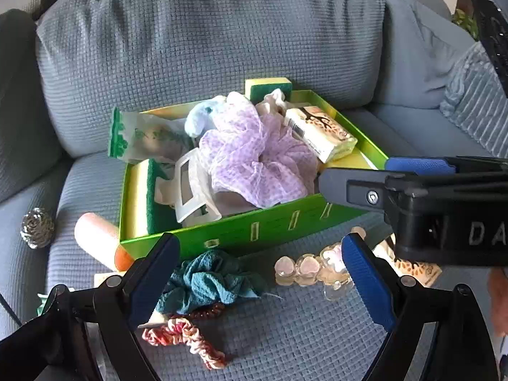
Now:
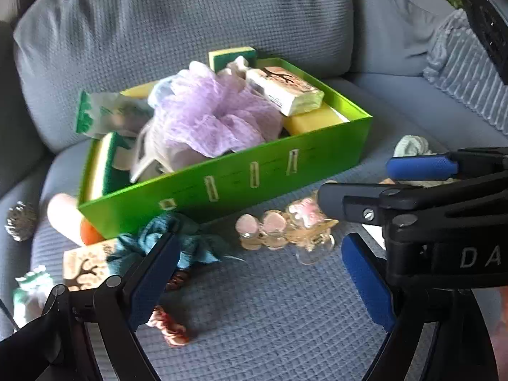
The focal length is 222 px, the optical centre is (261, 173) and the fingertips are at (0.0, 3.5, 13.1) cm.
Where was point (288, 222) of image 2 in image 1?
[321, 266]
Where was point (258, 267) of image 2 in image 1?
[289, 301]
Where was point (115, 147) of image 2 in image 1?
[154, 177]
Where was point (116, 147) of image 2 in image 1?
[155, 177]
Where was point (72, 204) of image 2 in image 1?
[104, 229]
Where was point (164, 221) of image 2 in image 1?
[208, 260]
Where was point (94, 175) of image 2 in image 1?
[135, 208]
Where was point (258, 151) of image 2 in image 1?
[302, 202]
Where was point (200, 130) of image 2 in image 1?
[251, 179]
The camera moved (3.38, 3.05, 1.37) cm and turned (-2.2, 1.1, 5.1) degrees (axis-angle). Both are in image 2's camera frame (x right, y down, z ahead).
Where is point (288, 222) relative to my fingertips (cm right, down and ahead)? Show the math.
Match in image 1: (321, 266)
Lens distortion: too large to triangulate
Depth ≈ 16.4 cm
Right of the camera = (x − centre x) × depth / focal length = (288 − 261) × 16.4 / 222 = 2.0 cm
Down from the camera = (y − centre y) × depth / focal length = (222 − 173) × 16.4 / 222 = 3.6 cm
From the fingertips = (right, down, depth) − fingertips = (2.0, 3.6, 16.4) − (0.0, 3.5, 13.1) = (2.0, 0.1, 3.3) cm
Is that point where the fingertips would close? no
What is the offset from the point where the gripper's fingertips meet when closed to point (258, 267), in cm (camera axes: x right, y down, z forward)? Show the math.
Match in image 1: (289, 301)
Lens distortion: too large to triangulate
Depth ≈ 16.6 cm
Right of the camera ≈ -0.2 cm
Down from the camera ≈ 7.4 cm
From the fingertips = (right, down, depth) − fingertips = (-0.2, 7.4, 16.6) − (0.0, 3.5, 13.1) = (-0.2, 3.9, 3.5) cm
Is that point where the fingertips would close? no
